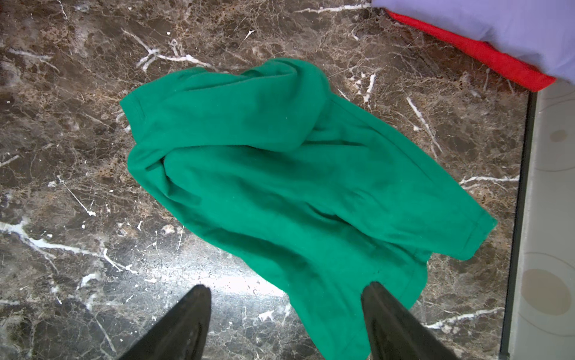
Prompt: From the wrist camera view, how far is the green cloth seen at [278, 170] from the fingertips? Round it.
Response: 15 cm

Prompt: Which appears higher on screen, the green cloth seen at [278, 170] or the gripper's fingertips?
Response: the green cloth seen at [278, 170]

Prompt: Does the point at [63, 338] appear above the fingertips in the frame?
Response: no

